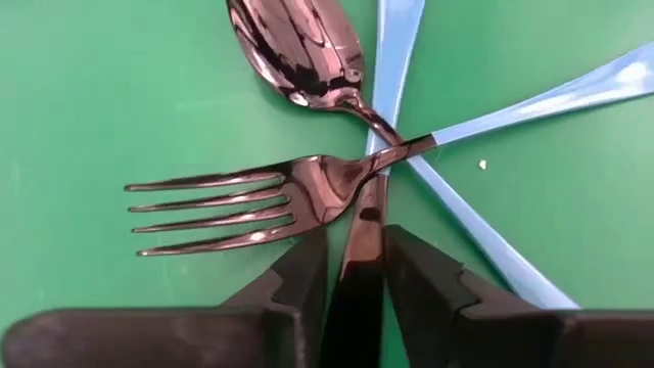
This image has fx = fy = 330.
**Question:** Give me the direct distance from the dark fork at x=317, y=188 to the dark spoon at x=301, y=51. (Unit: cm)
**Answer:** 4.3 cm

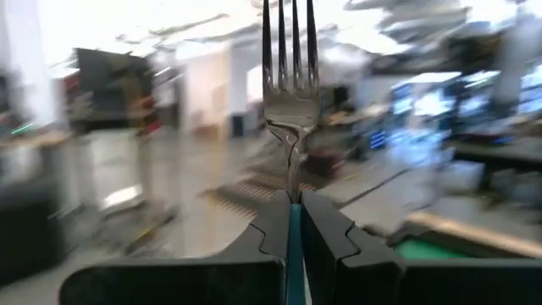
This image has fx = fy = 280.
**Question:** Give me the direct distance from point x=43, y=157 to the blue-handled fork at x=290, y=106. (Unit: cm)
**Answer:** 244.3 cm

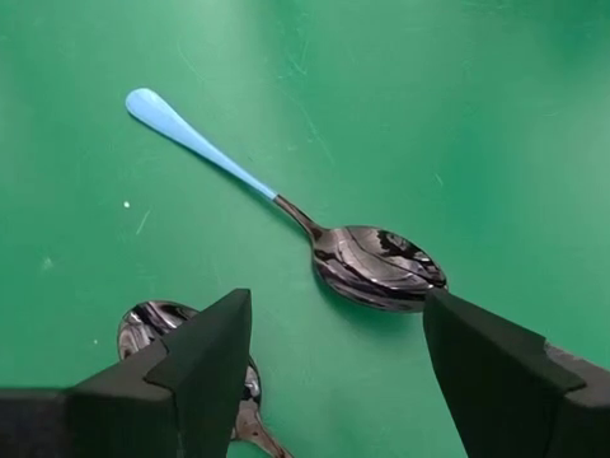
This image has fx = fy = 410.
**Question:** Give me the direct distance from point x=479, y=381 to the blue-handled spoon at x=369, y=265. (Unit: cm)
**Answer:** 10.2 cm

